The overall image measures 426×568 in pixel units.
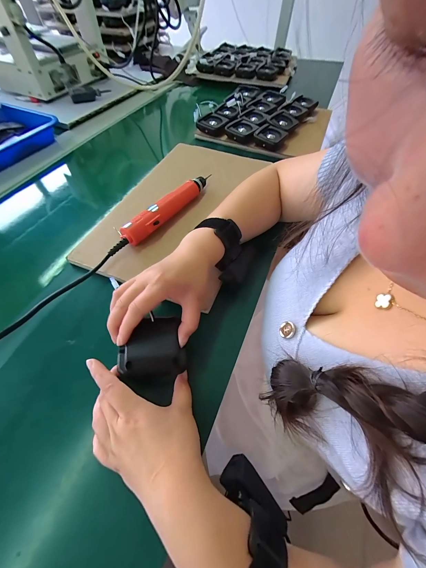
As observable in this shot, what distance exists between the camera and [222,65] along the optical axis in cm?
78.9

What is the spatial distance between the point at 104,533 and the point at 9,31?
1.304 m

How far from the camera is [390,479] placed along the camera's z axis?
0.476ft

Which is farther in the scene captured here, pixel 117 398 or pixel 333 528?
pixel 333 528

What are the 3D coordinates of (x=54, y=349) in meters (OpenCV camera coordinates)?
(-0.461, 0.191, 0.663)

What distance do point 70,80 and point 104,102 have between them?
0.309 feet

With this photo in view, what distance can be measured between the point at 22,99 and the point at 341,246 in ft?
3.201

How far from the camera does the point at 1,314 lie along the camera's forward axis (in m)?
1.206

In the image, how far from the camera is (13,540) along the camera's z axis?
1.766 ft

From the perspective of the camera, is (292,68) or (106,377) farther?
(292,68)

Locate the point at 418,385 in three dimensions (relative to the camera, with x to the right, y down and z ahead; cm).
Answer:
(12.8, 6.3, 14.8)

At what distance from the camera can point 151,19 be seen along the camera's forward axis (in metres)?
0.861

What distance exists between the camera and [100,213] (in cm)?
109.5

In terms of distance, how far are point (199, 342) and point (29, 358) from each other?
1.951 feet

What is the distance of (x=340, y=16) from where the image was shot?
40.25 inches

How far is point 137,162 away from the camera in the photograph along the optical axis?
0.981 m

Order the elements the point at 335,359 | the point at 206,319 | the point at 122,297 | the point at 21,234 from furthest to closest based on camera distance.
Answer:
the point at 21,234 → the point at 206,319 → the point at 122,297 → the point at 335,359

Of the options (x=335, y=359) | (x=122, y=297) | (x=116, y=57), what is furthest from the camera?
(x=116, y=57)

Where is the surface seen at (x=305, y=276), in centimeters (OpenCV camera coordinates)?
(9.8, -0.8, 24.7)

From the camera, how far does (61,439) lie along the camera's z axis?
0.642 meters

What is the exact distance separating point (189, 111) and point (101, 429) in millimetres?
1221

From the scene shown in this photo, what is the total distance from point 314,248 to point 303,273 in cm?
2.8

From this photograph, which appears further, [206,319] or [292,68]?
[292,68]
